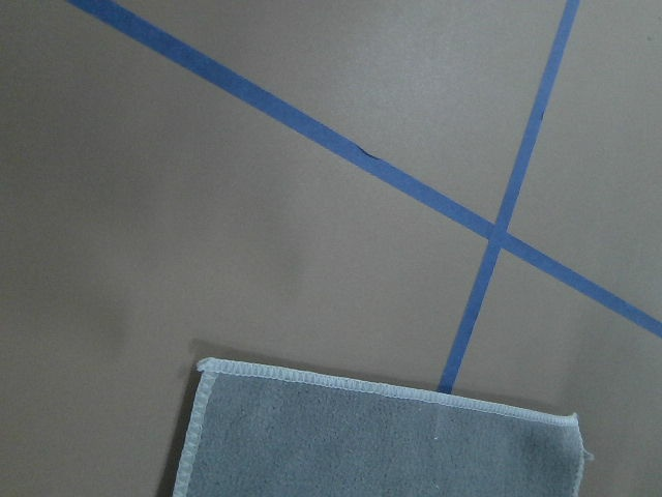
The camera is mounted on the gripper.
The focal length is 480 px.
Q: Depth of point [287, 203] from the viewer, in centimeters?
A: 23.6 centimeters
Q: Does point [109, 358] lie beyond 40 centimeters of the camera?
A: no
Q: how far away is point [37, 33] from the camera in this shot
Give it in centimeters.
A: 19.4 centimeters
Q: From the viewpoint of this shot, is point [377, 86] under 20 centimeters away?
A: no
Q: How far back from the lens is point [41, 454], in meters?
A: 0.196 meters
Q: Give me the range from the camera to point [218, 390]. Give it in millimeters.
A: 222 millimeters
